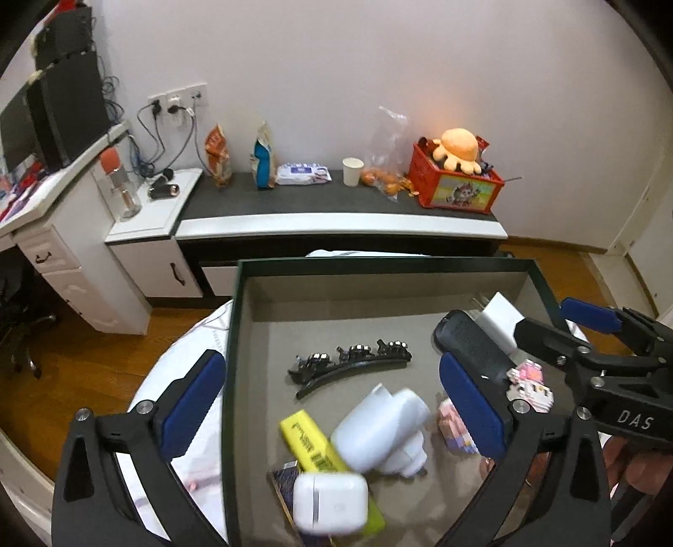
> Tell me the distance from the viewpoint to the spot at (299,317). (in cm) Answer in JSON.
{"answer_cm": 21.4}
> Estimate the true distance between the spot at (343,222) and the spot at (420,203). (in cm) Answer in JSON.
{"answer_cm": 31.8}
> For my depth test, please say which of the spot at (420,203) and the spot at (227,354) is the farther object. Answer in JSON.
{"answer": "spot at (420,203)"}
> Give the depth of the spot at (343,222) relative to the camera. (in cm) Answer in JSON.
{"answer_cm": 77.4}
